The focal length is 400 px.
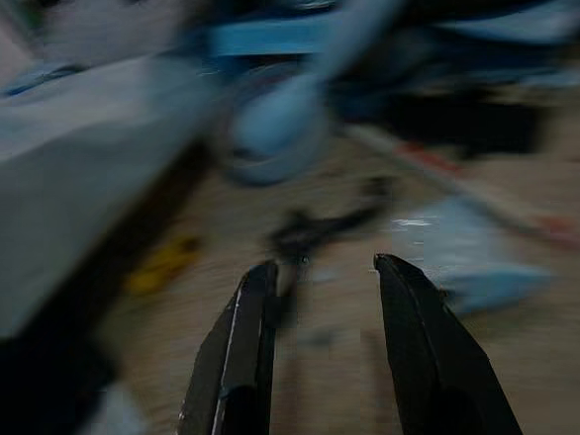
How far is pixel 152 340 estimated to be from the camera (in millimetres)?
210

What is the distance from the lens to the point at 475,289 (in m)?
0.160

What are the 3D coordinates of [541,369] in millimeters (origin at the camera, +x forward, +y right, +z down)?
(137, 87, 52)

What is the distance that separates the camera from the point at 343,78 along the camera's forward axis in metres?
0.241

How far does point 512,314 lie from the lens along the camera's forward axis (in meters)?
0.152

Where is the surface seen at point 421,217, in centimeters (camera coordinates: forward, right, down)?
(19.6, 6.4, 0.0)

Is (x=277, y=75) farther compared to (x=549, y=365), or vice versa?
(x=277, y=75)

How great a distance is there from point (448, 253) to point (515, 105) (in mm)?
94

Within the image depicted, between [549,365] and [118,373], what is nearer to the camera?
[549,365]

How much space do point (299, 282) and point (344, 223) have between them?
39mm

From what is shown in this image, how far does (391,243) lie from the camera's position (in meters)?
0.194

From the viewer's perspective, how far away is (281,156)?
24.0cm

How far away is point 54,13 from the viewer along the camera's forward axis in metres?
0.335

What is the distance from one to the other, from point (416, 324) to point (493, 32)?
20.7cm

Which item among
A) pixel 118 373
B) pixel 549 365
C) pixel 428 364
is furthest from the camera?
pixel 118 373

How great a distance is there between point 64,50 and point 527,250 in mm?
383

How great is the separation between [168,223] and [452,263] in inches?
6.72

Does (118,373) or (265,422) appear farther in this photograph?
(118,373)

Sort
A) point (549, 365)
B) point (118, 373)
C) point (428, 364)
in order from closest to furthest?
point (428, 364) < point (549, 365) < point (118, 373)

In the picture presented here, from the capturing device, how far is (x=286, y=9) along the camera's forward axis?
24.8 cm

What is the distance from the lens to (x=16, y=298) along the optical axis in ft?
0.603

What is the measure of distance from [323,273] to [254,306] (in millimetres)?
116

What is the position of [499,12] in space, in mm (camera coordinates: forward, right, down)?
(225, 119, -117)
